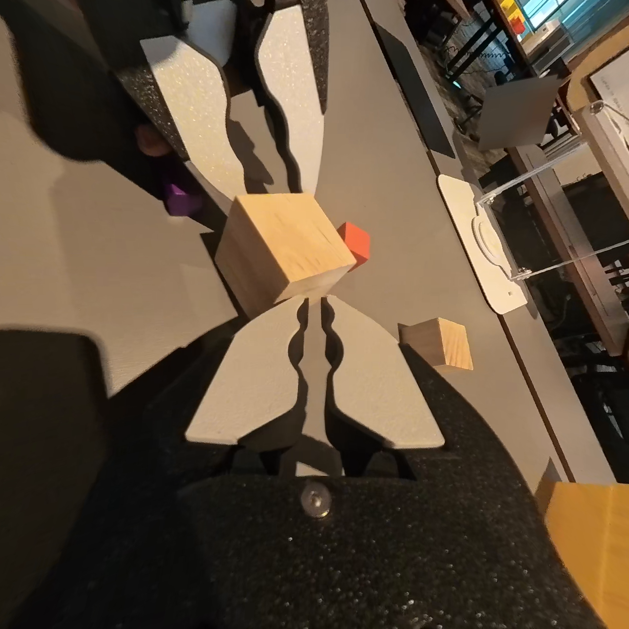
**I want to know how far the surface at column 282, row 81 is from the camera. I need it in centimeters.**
12.6

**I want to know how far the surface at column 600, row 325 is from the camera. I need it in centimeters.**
117.1

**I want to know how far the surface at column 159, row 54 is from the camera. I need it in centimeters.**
10.4

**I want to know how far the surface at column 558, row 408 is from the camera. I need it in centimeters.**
39.0

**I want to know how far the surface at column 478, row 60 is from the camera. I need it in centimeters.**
436.6

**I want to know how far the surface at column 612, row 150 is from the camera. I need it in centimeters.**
32.5

